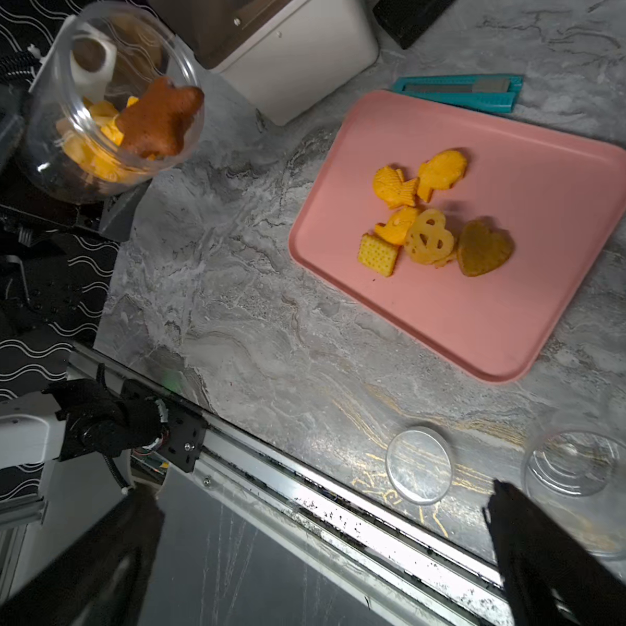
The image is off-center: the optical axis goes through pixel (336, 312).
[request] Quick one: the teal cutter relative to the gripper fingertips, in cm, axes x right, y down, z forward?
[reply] 16.2, -25.8, 26.8
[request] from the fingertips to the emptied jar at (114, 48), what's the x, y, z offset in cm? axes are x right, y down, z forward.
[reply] -10.1, -16.4, 7.0
